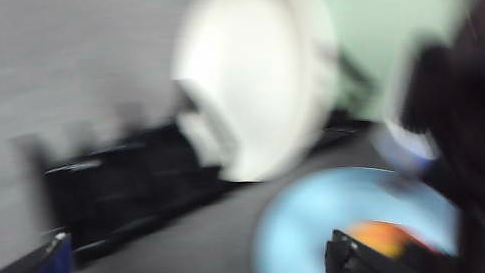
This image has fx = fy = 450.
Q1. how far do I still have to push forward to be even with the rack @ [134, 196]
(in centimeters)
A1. About 30.9 centimeters

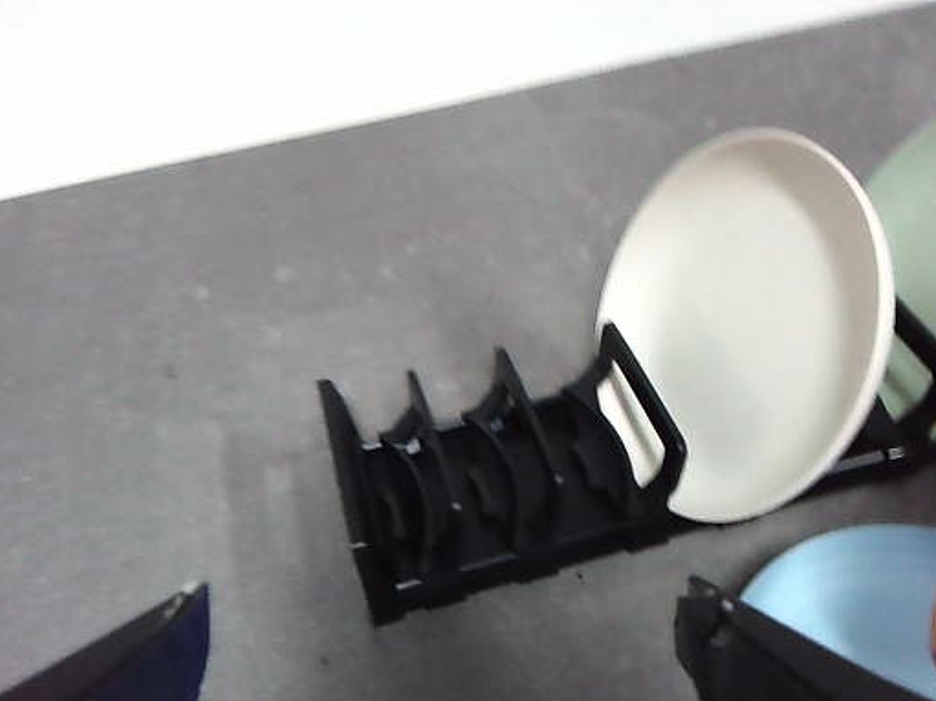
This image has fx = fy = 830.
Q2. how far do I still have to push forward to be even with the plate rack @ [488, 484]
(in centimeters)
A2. About 33.8 centimeters

